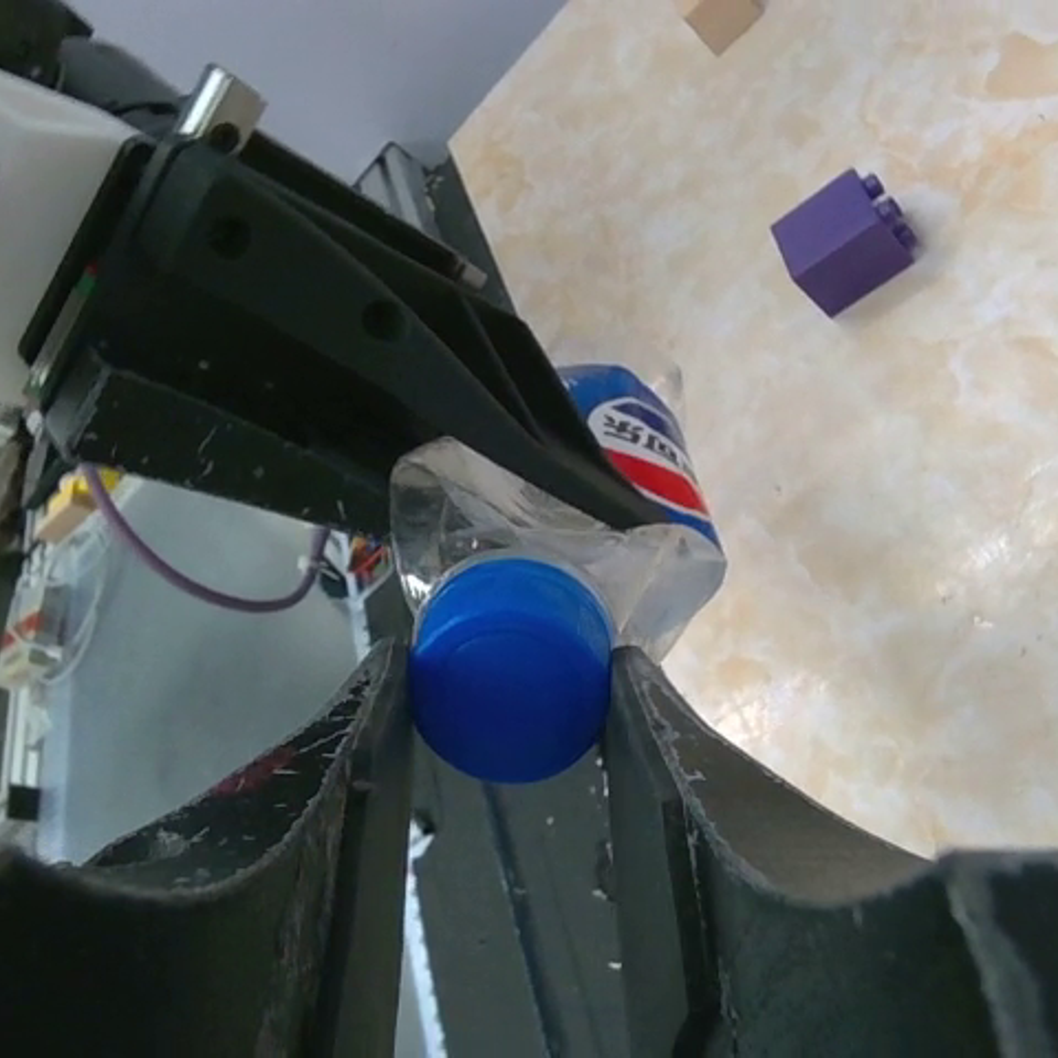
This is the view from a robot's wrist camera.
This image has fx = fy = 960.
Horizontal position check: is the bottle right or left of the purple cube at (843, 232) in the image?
Left
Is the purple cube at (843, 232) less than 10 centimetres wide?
Yep
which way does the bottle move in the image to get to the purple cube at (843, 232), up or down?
Up
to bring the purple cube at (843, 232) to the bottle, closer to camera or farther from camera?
Closer
